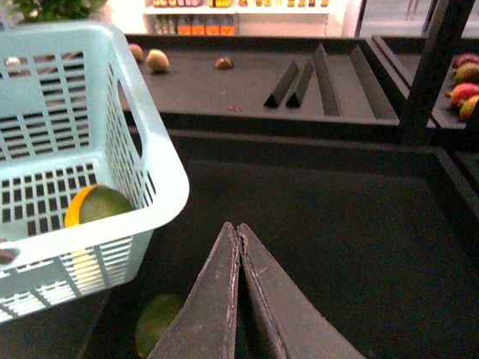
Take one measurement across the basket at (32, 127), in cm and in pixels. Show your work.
Actual size ≈ 30.7 cm
Edges: (61, 23), (61, 302)
Size in pixels = 302 - 23 = 279 px
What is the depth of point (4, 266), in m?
0.19
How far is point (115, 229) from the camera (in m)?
0.22
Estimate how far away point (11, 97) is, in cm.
40.8
